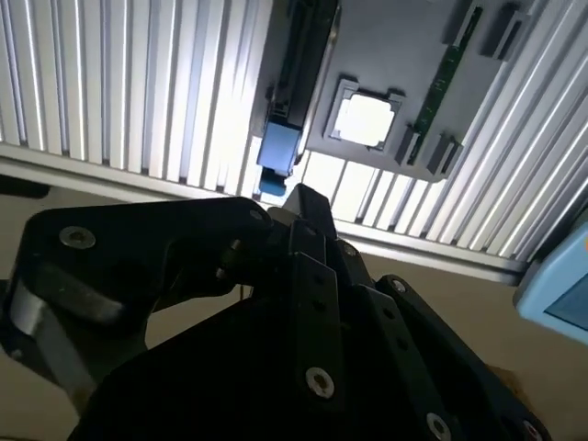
Give me the range from the camera to the spot at (480, 87). -> Around 33.1 centimetres.
Give me the range from the camera to the spot at (501, 145). -> Around 36.6 centimetres.
Give me the range from the camera to the spot at (157, 221). -> Around 9.0 centimetres.
Give me the range from the camera to the spot at (24, 51). -> Around 32.2 centimetres.
Give me the range from the camera to the spot at (457, 76). -> Around 31.0 centimetres.
Give me the range from the camera to the spot at (472, 183). -> Around 38.7 centimetres.
Estimate how far from the lens the spot at (79, 302) is. -> Around 6.6 centimetres.
Give an estimate of the distance between the spot at (472, 183) and the spot at (157, 221). -> Around 37.6 centimetres.
